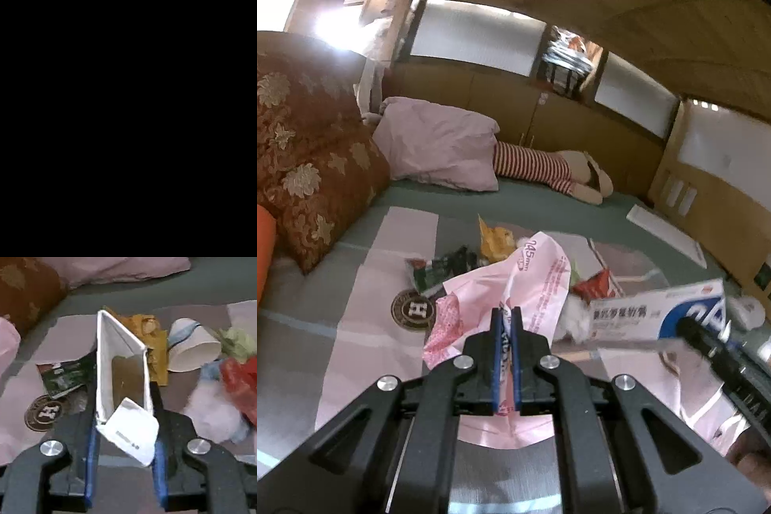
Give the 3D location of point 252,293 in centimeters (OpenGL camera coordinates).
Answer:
(29.1, 20.3, -61.2)

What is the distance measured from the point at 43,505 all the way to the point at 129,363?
0.075 metres

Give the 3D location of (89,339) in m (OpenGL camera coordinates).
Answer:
(-0.082, 0.095, -0.598)

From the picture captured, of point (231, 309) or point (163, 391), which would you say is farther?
point (231, 309)

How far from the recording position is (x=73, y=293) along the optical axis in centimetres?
83.3

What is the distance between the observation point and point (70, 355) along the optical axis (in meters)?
0.561

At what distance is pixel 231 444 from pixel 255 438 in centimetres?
3.0

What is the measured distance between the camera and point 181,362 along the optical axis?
448 mm

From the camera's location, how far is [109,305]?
0.717 meters

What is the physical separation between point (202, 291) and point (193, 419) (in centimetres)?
46.3

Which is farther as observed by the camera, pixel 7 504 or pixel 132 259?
pixel 132 259

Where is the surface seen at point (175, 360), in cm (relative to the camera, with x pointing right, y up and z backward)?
(7.2, 3.8, -44.7)

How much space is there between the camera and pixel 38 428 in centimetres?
41.7

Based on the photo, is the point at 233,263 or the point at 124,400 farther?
the point at 233,263

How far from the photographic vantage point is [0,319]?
0.634 ft

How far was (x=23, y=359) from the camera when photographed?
58.4 cm

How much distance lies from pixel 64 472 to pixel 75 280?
850mm

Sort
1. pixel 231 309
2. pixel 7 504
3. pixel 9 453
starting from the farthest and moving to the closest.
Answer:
pixel 231 309 → pixel 9 453 → pixel 7 504

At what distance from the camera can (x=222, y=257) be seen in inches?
33.26

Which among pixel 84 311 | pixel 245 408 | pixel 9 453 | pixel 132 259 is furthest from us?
pixel 132 259

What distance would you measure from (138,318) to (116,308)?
0.827ft

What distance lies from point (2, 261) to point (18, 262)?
46 millimetres

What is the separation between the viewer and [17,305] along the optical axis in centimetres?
62.0
